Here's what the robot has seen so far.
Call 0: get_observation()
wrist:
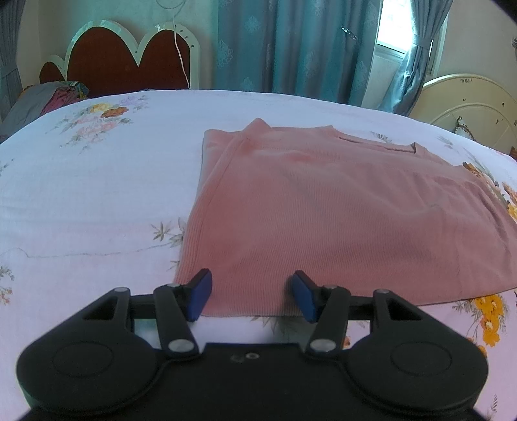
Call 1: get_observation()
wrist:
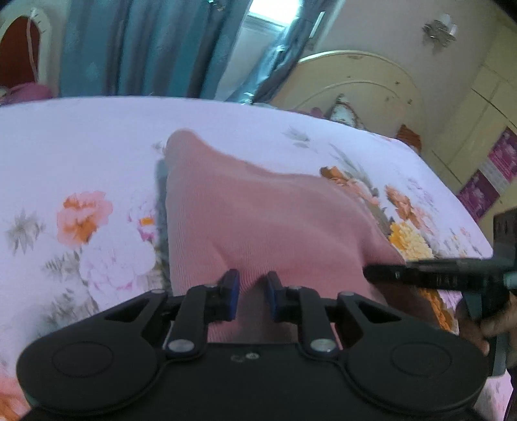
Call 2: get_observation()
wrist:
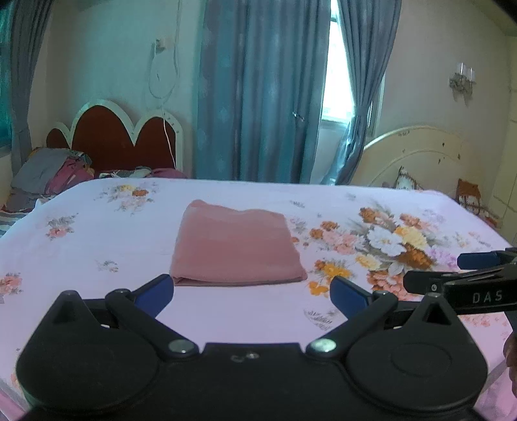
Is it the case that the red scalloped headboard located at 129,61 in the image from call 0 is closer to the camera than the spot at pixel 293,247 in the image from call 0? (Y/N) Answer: N.
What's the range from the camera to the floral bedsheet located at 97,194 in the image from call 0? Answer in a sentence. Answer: The floral bedsheet located at 97,194 in the image from call 0 sits about 8.2 in away.
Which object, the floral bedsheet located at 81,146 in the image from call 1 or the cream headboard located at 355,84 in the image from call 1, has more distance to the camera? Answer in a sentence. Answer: The cream headboard is the farther one.
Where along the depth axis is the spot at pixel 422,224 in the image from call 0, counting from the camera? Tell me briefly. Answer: Roughly 7.1 in.
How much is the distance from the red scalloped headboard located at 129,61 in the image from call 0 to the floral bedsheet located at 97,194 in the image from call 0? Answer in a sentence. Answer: They're about 56.0 in apart.
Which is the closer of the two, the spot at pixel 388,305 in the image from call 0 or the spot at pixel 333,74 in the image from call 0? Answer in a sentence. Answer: I'd say the spot at pixel 388,305 in the image from call 0.
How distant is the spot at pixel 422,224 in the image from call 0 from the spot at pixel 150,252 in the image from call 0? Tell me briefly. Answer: About 9.1 in, straight-line.
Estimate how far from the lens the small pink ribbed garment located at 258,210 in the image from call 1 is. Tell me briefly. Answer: Maybe 7.6 in.
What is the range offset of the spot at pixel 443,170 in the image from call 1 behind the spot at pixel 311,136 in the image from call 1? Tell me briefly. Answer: Just about 61.2 in.
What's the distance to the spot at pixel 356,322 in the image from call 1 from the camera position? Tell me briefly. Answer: About 2.8 in from the camera.
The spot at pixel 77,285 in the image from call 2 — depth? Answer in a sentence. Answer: The spot at pixel 77,285 in the image from call 2 sits about 13.6 in away.
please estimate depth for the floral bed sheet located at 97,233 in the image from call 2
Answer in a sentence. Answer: The camera is 19.8 in from the floral bed sheet located at 97,233 in the image from call 2.
